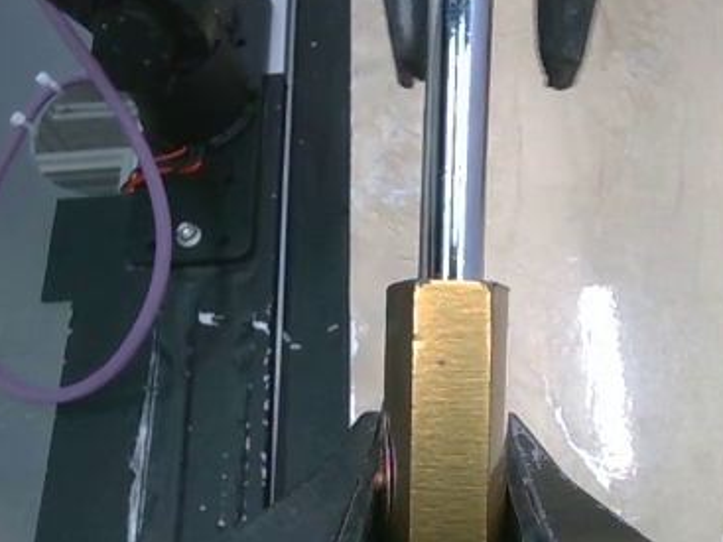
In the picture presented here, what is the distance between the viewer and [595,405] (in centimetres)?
36.9

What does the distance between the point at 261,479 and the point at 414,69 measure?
285mm

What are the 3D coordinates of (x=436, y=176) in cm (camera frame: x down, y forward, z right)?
(-1.2, 9.8, 1.0)

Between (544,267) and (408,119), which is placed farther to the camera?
(408,119)

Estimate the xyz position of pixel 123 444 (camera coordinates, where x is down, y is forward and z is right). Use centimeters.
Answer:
(8.6, 39.2, -11.7)

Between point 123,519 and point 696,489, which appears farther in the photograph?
point 123,519

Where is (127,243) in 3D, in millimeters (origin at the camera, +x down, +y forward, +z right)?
(-14, 445, -128)

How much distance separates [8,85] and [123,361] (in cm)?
22.7

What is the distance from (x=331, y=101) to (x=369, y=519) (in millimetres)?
415

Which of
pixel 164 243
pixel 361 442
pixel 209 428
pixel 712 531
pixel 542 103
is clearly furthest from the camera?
pixel 542 103

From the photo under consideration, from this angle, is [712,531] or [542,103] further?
[542,103]

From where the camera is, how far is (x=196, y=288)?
43.0 cm

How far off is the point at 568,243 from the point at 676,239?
0.191 feet

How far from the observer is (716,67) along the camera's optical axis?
0.45 metres

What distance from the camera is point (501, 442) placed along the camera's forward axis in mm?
94

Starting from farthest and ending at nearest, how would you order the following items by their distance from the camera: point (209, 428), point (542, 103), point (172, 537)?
point (542, 103) > point (209, 428) > point (172, 537)

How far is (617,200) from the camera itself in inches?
16.53

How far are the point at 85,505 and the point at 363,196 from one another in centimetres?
21.6

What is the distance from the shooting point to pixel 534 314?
0.40 m

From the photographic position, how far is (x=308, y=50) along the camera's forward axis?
0.51 m

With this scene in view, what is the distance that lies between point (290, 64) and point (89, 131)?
0.13m

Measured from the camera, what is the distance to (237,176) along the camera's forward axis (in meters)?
0.45

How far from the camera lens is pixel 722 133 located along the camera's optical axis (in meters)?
0.43
